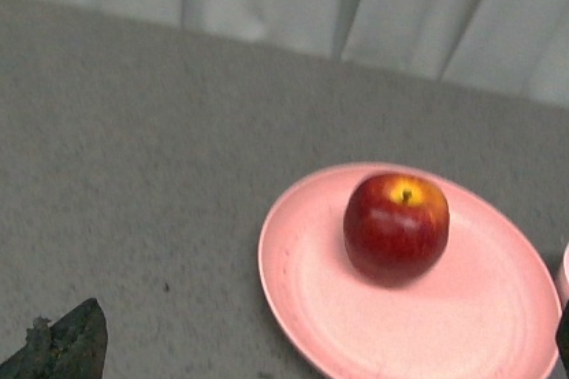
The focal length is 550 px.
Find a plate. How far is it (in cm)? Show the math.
Location: (452, 345)
Edge pixels: (265, 219), (555, 364)
Size in pixels = √((555 - 265)² + (364 - 219)²) = 324 px
Actual size ≈ 22.1 cm
Distance from the camera = focal length × actual size / size in pixels = 550 × 22.1 / 324 = 37.5 cm
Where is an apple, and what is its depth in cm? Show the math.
Location: (397, 215)
Edge pixels: (396, 171), (396, 283)
Size in pixels = 283 - 171 = 112 px
Actual size ≈ 8.1 cm
Distance from the camera = focal length × actual size / size in pixels = 550 × 8.1 / 112 = 39.8 cm
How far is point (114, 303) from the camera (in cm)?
37.4
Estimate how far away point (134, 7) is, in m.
0.658
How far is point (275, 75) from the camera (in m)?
0.616
